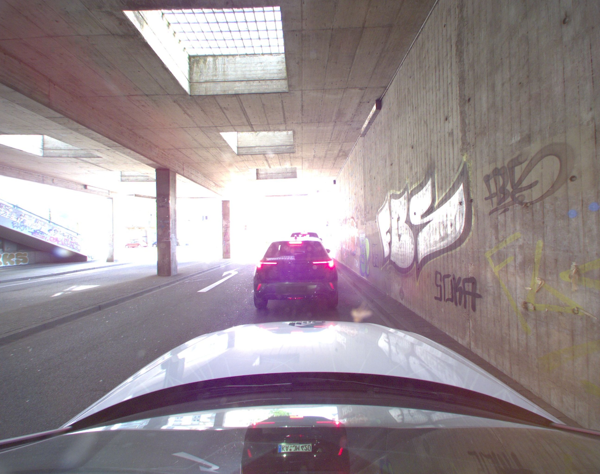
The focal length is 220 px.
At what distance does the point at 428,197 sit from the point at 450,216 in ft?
2.12

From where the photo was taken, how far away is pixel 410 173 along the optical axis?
4224mm

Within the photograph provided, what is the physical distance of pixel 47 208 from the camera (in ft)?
48.8

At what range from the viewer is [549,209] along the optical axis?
1.87 m

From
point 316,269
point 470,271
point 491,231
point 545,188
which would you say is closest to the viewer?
point 545,188

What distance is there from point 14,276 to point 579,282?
1738 cm

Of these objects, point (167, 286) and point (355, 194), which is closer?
point (167, 286)

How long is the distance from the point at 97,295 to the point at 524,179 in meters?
8.39

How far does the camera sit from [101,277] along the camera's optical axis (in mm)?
9227

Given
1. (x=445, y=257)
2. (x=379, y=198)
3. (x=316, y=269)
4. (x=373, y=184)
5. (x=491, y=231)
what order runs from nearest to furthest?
(x=491, y=231)
(x=445, y=257)
(x=316, y=269)
(x=379, y=198)
(x=373, y=184)

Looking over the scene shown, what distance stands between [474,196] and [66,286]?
1141cm

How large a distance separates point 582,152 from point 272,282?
4133 mm

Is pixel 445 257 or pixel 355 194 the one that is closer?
pixel 445 257

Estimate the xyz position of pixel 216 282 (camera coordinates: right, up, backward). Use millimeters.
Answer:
(-3019, -1579, -7748)

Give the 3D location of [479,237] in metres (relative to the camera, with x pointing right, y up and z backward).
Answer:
(2.05, -0.02, -2.62)

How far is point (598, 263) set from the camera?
156 cm

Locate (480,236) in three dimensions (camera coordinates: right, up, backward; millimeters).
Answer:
(2044, -6, -2608)

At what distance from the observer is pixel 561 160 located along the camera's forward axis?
1762mm

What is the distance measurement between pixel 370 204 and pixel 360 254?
1989 millimetres

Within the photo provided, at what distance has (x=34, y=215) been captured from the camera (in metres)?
14.1

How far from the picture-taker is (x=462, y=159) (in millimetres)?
2867

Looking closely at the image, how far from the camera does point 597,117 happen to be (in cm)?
156

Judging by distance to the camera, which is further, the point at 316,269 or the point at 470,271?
the point at 316,269
